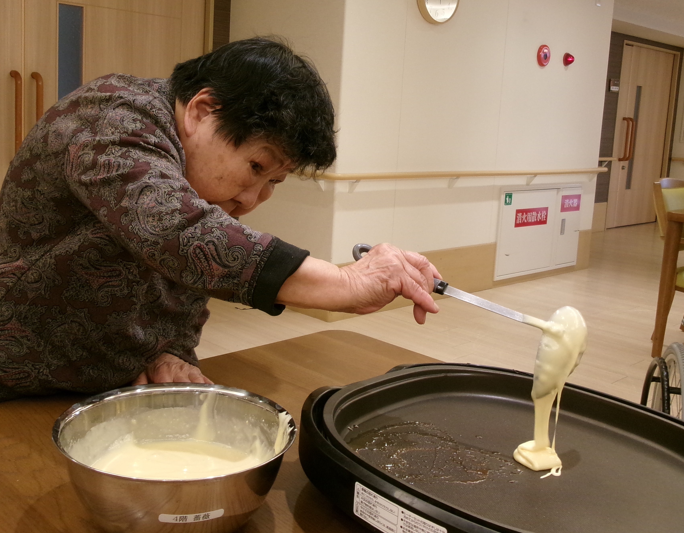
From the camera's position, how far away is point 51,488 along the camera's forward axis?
844 mm

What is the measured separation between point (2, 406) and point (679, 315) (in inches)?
188

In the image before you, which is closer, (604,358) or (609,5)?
(604,358)

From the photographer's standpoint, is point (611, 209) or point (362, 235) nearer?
point (362, 235)

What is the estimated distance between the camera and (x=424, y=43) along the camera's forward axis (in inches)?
176

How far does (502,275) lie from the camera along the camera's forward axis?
5525 mm

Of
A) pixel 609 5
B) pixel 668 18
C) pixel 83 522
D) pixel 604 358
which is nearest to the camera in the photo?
pixel 83 522

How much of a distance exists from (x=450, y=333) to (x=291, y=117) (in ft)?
10.7

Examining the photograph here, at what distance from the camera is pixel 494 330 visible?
4.30 metres

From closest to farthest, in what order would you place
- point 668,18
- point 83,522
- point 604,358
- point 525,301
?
point 83,522
point 604,358
point 525,301
point 668,18

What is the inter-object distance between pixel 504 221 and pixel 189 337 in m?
4.38

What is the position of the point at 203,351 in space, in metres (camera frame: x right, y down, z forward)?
(-0.71, 0.44, 3.58)

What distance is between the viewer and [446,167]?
487cm

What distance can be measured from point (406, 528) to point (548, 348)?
43 cm

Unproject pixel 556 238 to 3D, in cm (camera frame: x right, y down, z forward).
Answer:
(185, -24, 602)

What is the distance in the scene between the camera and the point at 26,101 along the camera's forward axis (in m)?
3.72

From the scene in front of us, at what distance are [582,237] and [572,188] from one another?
22.7 inches

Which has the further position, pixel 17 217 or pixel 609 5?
pixel 609 5

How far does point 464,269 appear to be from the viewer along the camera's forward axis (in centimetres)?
518

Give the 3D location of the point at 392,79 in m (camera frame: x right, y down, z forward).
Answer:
(0.31, -1.16, 4.34)

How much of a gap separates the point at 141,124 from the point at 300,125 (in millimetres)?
245

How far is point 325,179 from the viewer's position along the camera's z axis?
412 centimetres

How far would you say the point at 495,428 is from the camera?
1.06 m
